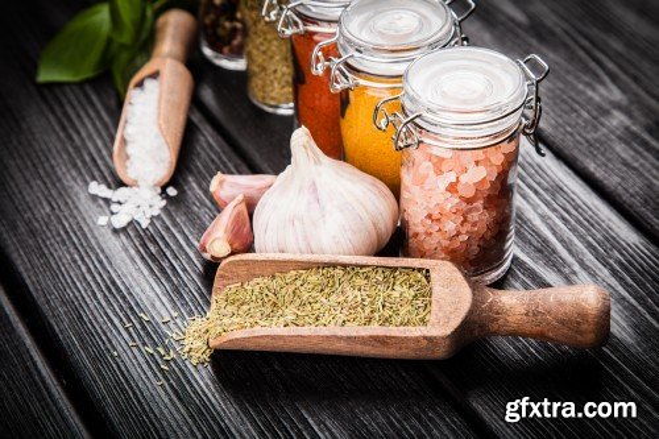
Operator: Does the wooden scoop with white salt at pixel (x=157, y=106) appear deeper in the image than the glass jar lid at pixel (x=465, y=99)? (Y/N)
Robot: Y
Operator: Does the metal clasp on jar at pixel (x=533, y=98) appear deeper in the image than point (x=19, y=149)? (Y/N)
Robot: N
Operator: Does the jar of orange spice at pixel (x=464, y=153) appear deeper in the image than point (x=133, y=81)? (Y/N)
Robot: N
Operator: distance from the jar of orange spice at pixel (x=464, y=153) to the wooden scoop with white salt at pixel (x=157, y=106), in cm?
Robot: 17.0 centimeters
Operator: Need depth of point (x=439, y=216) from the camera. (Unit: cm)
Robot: 52.6 centimeters
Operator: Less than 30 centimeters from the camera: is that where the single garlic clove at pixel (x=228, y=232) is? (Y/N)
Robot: N
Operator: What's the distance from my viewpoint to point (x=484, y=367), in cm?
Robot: 52.2 centimeters
